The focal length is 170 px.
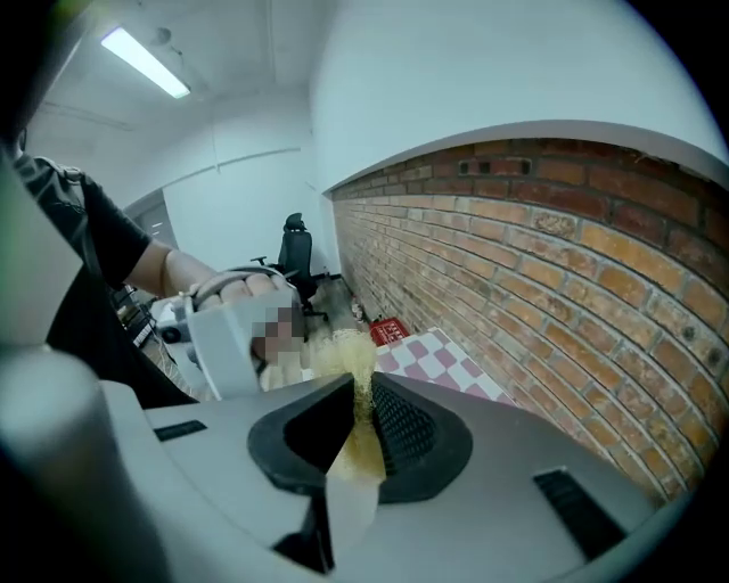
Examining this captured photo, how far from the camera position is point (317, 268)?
2.956 m

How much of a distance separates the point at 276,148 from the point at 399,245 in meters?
2.517

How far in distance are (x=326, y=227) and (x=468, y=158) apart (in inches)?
98.26

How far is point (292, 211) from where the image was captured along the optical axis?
7.886 ft

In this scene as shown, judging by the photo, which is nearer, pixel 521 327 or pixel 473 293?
pixel 521 327

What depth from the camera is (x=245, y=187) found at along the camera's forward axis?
2014 millimetres

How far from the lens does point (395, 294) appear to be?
1104 mm

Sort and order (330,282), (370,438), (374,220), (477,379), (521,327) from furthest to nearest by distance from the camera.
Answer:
1. (330,282)
2. (374,220)
3. (477,379)
4. (521,327)
5. (370,438)

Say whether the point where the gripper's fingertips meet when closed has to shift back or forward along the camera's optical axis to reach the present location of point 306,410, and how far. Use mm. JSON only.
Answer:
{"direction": "back", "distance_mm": 45}

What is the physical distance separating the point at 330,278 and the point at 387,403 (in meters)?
3.037

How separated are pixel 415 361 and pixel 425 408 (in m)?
0.597

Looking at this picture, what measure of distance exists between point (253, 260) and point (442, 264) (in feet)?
8.513

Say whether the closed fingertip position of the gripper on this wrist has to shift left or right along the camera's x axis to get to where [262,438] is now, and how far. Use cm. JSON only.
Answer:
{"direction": "left", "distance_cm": 2.5}

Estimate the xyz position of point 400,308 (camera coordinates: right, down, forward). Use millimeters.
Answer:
(243, 113, 1078)

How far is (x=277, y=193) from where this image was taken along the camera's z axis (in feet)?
7.264

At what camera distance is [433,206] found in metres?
0.600

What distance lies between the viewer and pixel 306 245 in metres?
1.639

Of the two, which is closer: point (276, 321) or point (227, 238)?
point (276, 321)

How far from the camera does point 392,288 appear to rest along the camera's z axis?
1.138 m

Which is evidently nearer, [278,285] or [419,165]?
[278,285]

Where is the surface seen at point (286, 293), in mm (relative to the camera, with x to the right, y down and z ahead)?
(-61, 2, 131)

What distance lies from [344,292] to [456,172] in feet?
7.424

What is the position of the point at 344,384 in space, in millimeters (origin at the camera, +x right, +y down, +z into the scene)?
(-10, 56, 94)

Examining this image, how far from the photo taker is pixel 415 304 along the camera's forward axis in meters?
0.901

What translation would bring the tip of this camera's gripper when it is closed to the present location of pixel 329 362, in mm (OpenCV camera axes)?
(-17, 0, 12)

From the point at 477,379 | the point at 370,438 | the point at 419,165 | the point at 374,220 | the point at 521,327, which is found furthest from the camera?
the point at 374,220

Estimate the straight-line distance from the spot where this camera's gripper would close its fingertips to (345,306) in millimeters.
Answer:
2185
